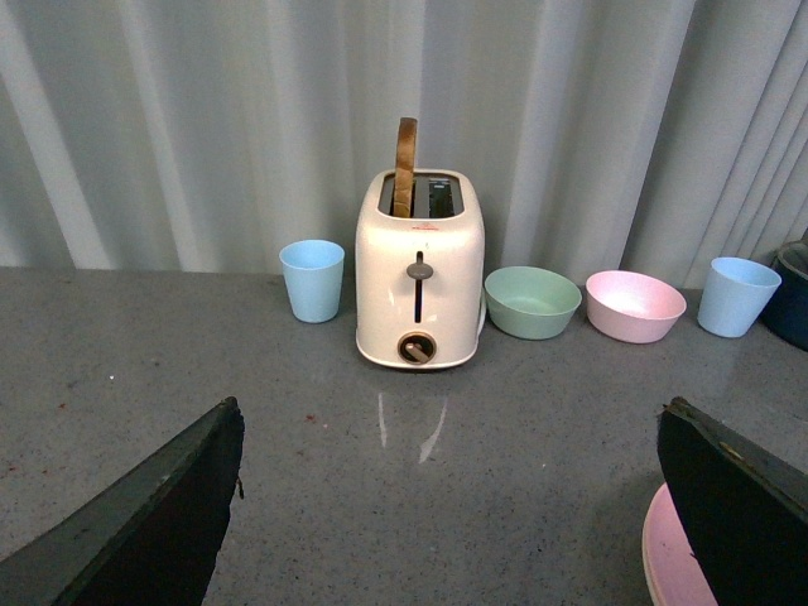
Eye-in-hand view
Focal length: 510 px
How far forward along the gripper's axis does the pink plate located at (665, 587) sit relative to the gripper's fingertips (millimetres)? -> about 121 mm
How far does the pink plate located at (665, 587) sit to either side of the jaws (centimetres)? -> 16.9 cm right
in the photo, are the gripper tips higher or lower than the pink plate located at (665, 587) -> higher
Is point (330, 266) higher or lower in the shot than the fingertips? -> higher
